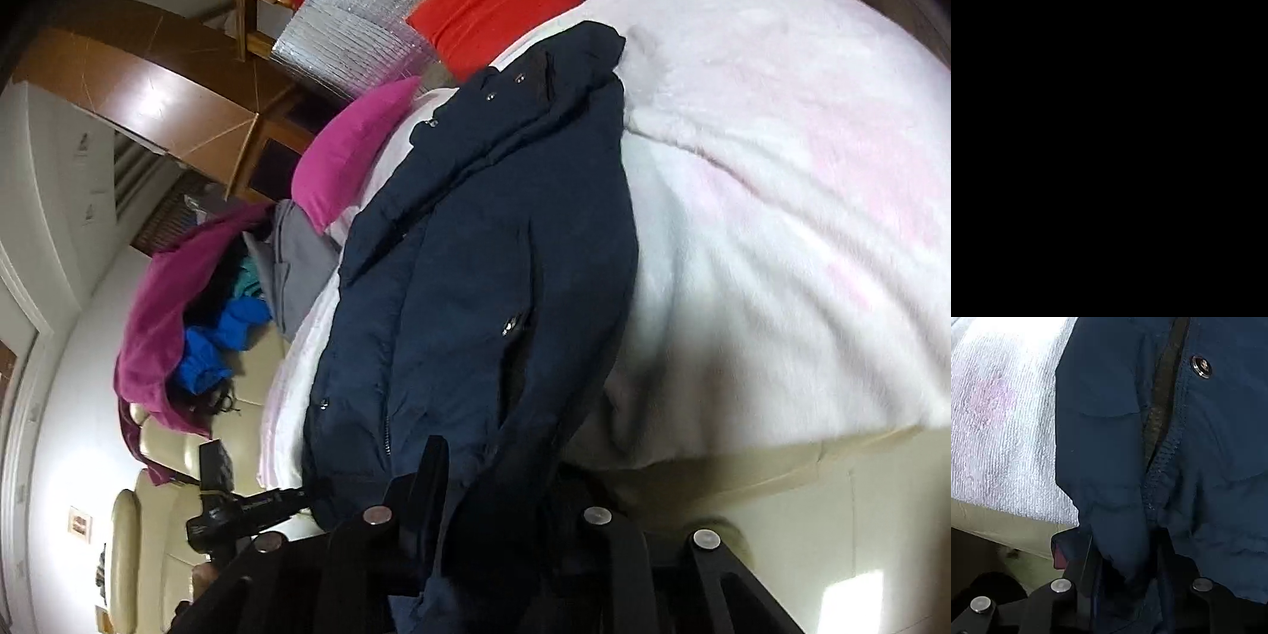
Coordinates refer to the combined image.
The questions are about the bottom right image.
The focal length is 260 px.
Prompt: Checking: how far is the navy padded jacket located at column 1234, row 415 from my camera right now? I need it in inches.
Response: I'd estimate 5.2 inches.

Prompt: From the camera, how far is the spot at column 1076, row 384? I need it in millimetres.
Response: Roughly 104 millimetres.

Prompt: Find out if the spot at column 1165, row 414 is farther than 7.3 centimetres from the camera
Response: yes

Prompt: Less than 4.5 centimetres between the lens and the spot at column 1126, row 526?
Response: no

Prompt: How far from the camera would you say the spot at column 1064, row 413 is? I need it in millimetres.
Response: Somewhere near 103 millimetres.

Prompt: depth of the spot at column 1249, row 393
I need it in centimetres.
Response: The depth is 13.7 centimetres.

